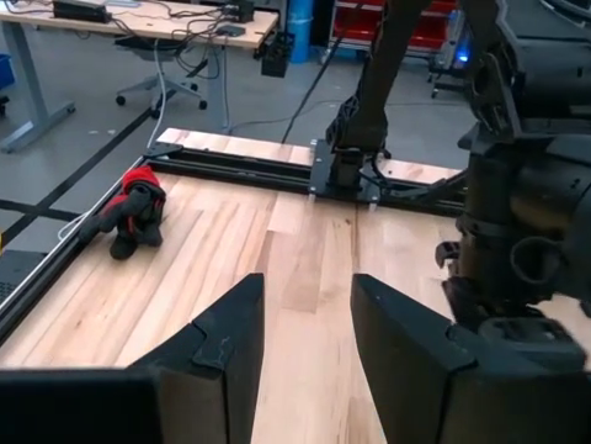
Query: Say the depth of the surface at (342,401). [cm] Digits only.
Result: 41.8
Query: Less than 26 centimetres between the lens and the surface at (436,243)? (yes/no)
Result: no
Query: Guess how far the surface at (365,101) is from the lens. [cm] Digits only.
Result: 59.1
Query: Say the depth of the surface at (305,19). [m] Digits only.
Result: 3.973
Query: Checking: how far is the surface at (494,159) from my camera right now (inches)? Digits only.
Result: 11.5
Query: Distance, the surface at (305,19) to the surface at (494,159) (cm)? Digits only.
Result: 417.5
